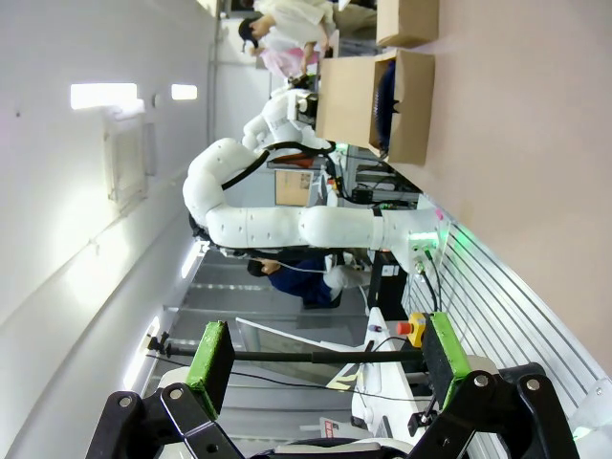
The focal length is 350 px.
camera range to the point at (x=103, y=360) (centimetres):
236.1
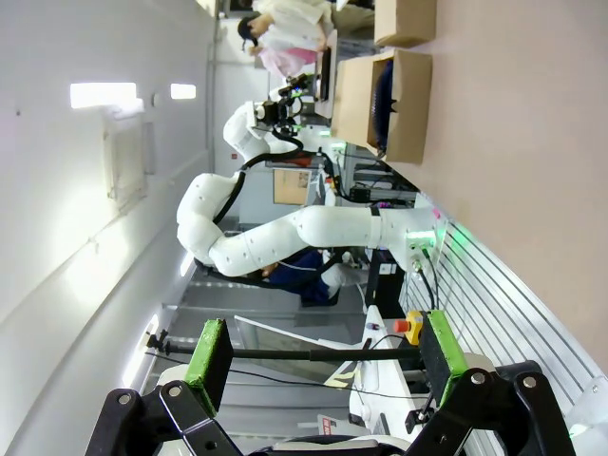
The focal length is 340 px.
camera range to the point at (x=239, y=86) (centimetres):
497.7
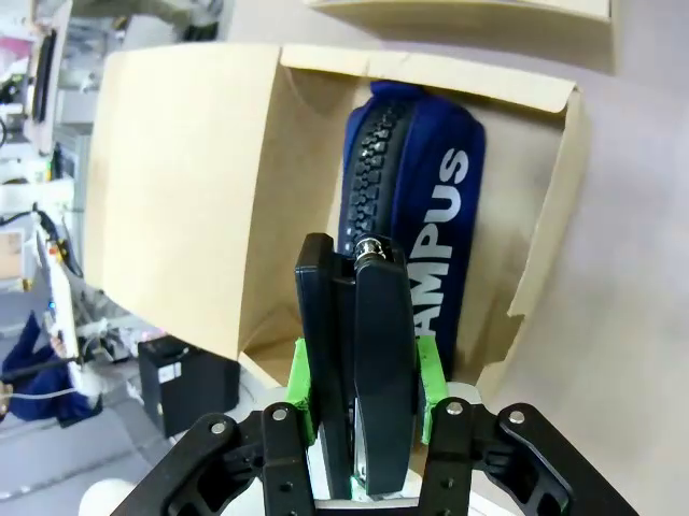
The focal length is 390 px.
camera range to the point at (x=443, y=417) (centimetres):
10.0
